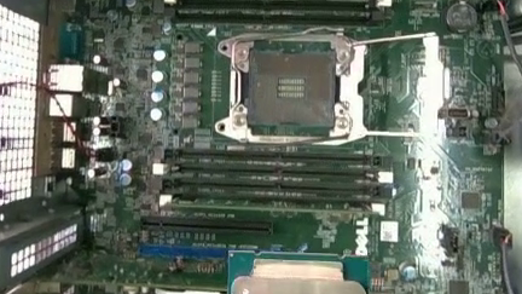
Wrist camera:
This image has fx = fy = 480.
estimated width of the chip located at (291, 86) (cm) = 6
